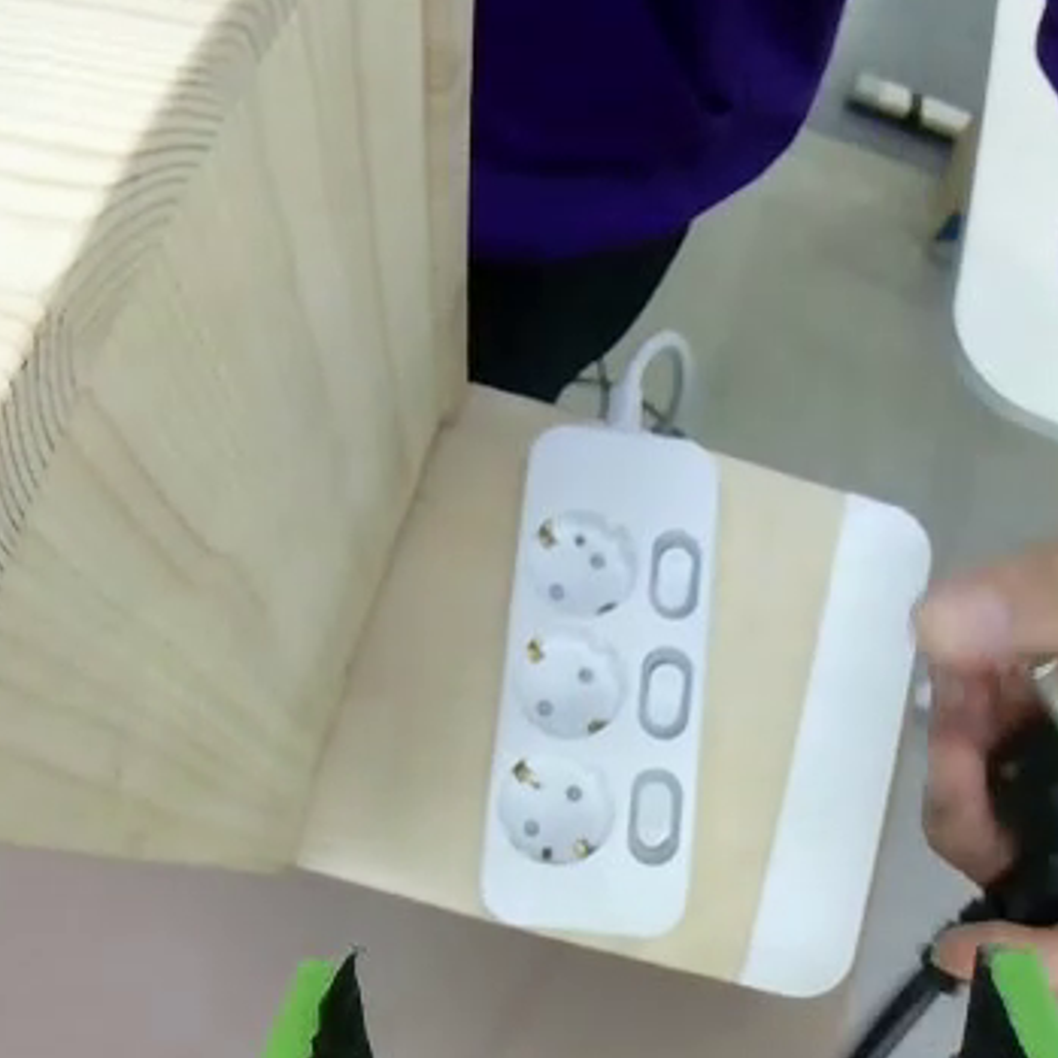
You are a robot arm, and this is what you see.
Give me a length estimate for the white power strip at x=598, y=726. Give it in centimeters. No need to be exact. 17 cm.
How wide does the hand have to open to take the white power strip at x=598, y=726, in centimeters? No need to be exact. 7 cm.
